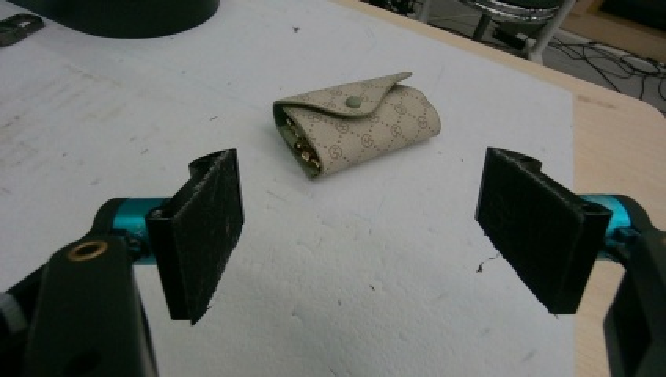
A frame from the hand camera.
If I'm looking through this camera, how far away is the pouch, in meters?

0.217 m

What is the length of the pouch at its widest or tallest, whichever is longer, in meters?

0.103 m

